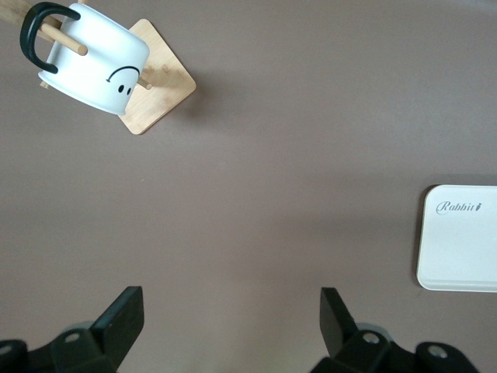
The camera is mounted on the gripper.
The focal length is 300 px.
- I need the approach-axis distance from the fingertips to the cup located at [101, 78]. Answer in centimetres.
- 16.7 cm.
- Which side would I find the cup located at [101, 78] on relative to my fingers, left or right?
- Left.
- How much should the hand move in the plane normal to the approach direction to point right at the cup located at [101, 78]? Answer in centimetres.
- Left by 14.8 cm / up by 16.6 cm.
